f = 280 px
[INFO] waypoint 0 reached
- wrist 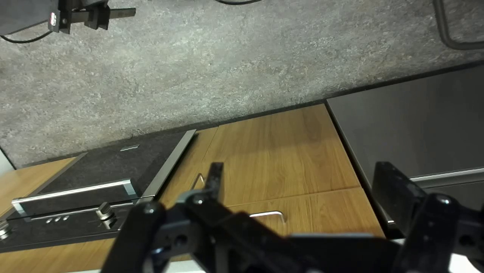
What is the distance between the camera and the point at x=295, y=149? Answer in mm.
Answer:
I'd say 836 mm.
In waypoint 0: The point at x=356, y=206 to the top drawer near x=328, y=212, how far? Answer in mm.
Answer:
I'd say 57 mm.
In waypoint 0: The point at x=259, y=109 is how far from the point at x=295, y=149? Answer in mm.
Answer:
It's about 501 mm.
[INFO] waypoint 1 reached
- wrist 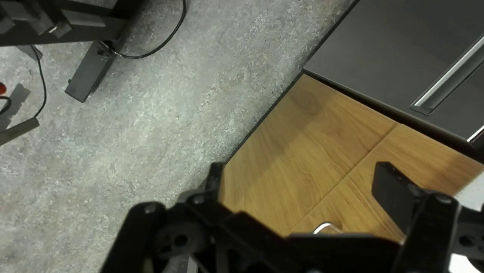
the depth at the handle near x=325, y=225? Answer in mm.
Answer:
Close to 417 mm.
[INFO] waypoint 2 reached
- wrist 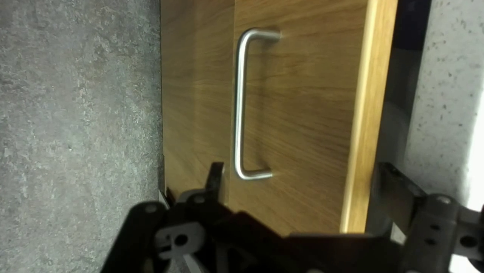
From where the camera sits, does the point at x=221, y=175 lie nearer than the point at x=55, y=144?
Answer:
Yep.
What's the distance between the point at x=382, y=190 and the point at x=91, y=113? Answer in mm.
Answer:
Looks like 882 mm.
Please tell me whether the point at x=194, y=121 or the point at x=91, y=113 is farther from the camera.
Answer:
The point at x=91, y=113, I'd say.
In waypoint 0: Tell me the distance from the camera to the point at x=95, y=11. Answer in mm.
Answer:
483 mm from the camera.
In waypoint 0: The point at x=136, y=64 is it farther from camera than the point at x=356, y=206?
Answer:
Yep.
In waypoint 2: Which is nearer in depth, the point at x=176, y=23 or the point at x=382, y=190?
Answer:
Looks like the point at x=382, y=190.
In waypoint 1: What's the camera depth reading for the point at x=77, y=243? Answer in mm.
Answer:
1308 mm.
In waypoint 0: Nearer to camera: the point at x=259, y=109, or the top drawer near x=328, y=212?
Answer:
That would be the top drawer near x=328, y=212.
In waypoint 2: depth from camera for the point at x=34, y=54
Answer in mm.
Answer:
Roughly 754 mm.
